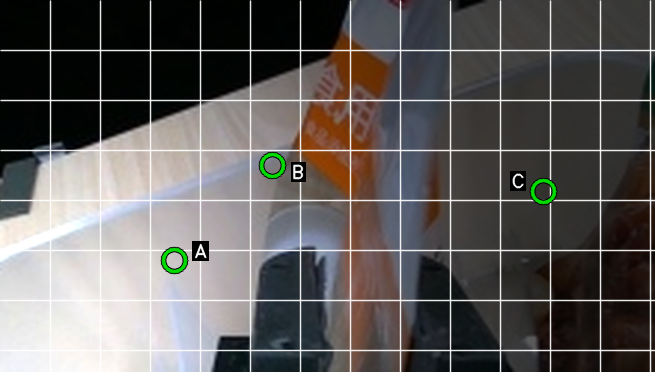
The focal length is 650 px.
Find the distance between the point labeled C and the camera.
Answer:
0.259 meters.
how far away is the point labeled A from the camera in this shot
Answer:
0.224 meters.
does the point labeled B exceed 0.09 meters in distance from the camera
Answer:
Yep.
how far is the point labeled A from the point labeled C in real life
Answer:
0.144 meters.
